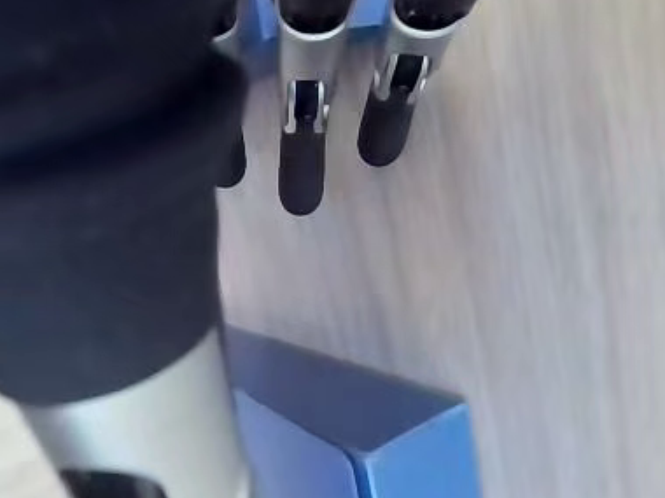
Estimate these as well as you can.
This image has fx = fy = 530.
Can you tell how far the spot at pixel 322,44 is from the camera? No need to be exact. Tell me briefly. 5 in.
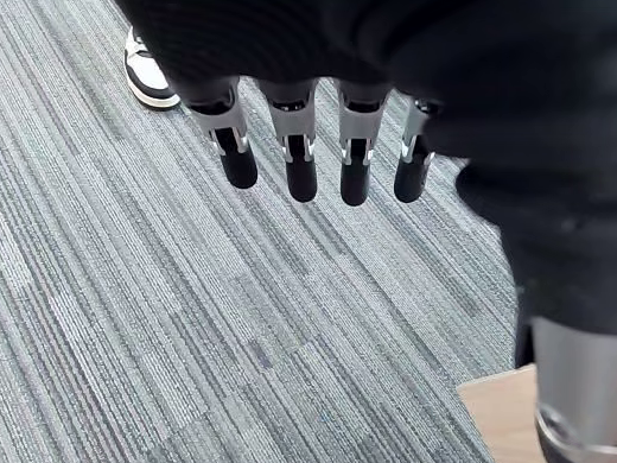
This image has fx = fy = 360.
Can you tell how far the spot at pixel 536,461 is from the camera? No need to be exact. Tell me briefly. 14 in.
